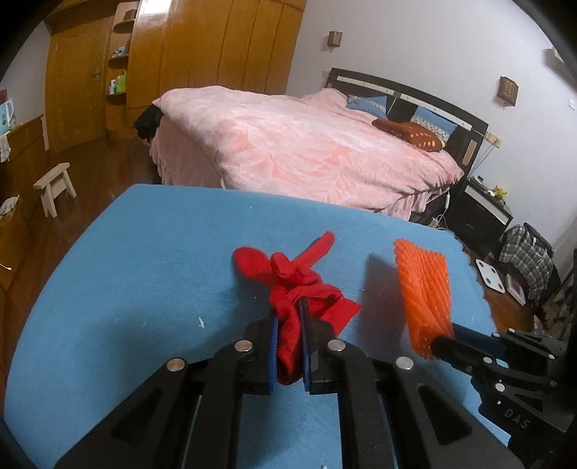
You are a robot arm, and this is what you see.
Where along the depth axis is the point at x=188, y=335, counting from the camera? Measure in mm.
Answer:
around 147 millimetres
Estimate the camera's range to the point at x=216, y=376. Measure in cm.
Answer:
around 6.0 centimetres
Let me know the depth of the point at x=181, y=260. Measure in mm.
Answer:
around 201 millimetres
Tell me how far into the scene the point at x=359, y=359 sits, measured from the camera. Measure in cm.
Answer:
around 6.8 centimetres
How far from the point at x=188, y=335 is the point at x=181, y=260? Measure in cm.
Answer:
around 8.2 centimetres
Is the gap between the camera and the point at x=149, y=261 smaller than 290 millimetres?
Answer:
yes
